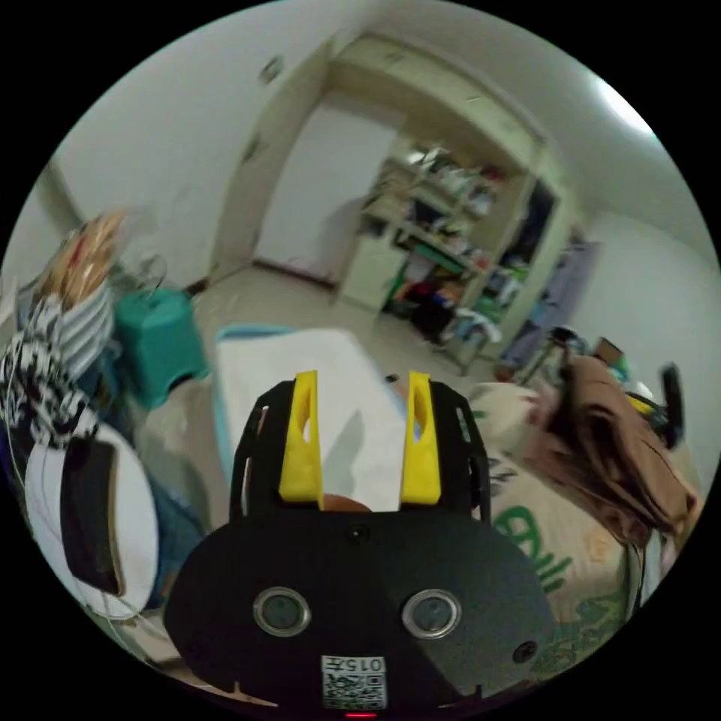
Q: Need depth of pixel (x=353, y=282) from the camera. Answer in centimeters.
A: I'd say 240.4 centimeters.
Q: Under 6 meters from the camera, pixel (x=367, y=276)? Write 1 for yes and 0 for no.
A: 1
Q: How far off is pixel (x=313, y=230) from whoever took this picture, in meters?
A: The depth is 2.536 meters.
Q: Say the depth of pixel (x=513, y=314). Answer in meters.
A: Looks like 2.662 meters.
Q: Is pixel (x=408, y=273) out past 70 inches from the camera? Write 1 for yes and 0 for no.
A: 1
